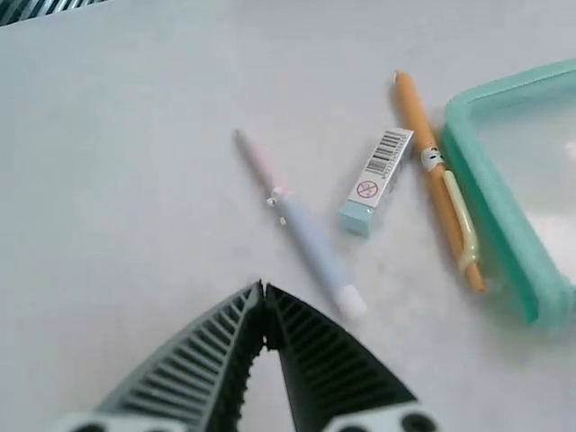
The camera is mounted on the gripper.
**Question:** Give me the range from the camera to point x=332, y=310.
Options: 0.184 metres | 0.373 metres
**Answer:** 0.184 metres

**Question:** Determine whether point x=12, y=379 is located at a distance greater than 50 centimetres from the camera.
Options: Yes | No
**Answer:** No

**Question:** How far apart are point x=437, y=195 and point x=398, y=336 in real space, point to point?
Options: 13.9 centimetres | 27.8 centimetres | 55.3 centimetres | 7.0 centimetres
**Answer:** 7.0 centimetres

